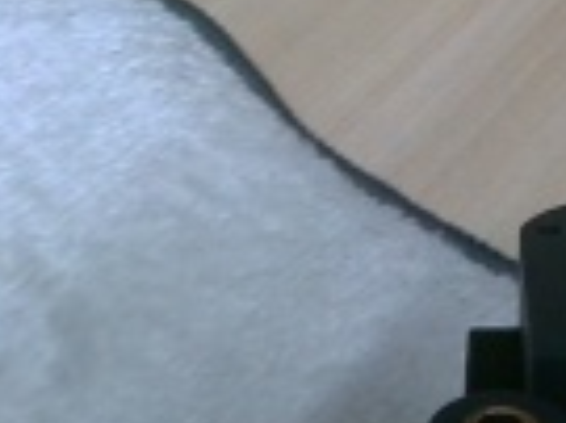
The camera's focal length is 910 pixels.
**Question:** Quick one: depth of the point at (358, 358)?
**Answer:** 14.6cm.

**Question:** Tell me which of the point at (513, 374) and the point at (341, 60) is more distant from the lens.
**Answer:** The point at (341, 60).

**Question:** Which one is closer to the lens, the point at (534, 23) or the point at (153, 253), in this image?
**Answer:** The point at (153, 253).

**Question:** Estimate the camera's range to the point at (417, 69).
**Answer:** 17.5cm.

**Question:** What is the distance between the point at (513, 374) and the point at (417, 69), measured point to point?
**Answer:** 10.1cm.

